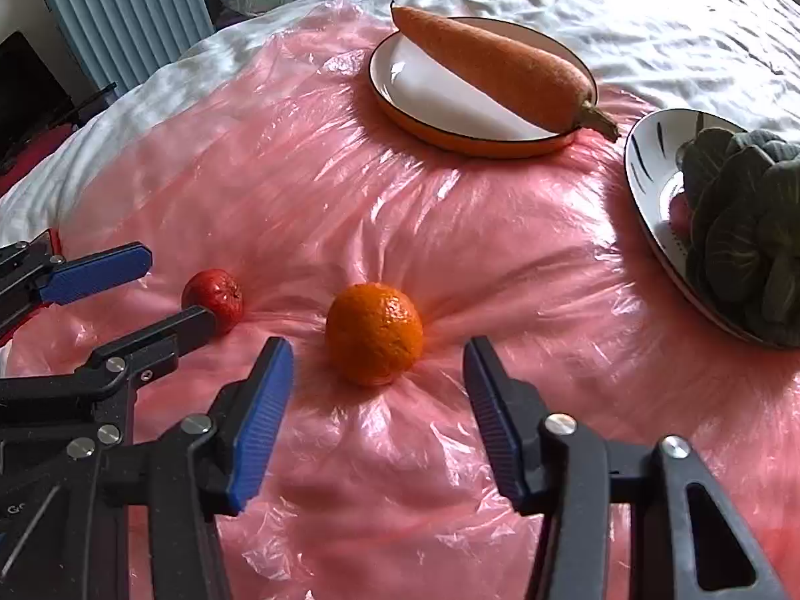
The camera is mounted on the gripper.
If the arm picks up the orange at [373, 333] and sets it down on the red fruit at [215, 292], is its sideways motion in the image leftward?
yes
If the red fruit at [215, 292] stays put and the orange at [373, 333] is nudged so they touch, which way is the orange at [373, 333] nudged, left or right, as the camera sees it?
left
